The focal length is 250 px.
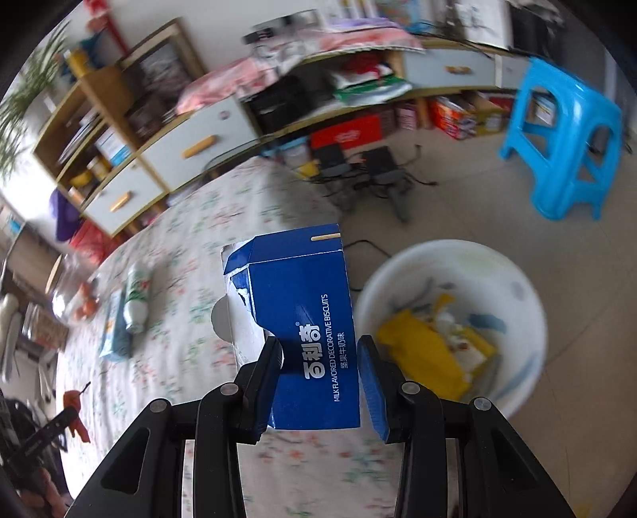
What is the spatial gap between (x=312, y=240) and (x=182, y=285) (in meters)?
0.25

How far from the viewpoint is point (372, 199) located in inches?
27.49

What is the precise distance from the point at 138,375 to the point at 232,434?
0.29m

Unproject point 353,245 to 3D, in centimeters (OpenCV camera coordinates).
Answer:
(8.7, -9.1, 63.6)

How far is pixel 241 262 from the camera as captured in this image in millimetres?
118

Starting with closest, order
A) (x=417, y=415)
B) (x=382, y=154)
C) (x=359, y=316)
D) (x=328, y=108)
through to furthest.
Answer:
(x=417, y=415), (x=359, y=316), (x=382, y=154), (x=328, y=108)

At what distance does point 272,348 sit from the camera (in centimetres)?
10.4

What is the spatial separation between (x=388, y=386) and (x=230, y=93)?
78.4cm

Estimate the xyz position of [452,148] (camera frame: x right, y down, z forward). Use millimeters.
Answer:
(497, -493, 725)

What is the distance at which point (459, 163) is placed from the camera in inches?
26.86

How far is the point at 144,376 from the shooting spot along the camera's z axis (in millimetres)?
237

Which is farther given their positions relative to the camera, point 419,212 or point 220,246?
point 419,212

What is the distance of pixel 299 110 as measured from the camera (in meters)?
0.64

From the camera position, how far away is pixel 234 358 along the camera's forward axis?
217mm

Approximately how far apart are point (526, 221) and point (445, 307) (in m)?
0.53

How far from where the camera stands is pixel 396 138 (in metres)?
0.83

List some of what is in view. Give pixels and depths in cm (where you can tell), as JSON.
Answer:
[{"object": "blue stool", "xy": [565, 132]}, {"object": "tan floor", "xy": [478, 207], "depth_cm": 58.2}]

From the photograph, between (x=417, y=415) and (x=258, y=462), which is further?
(x=258, y=462)
